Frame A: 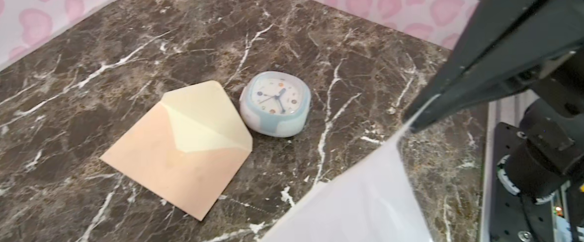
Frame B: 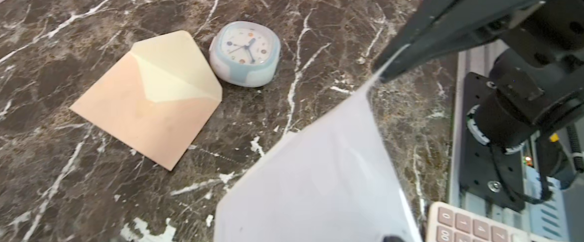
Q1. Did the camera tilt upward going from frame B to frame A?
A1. Yes

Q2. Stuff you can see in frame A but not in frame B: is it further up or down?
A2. Up

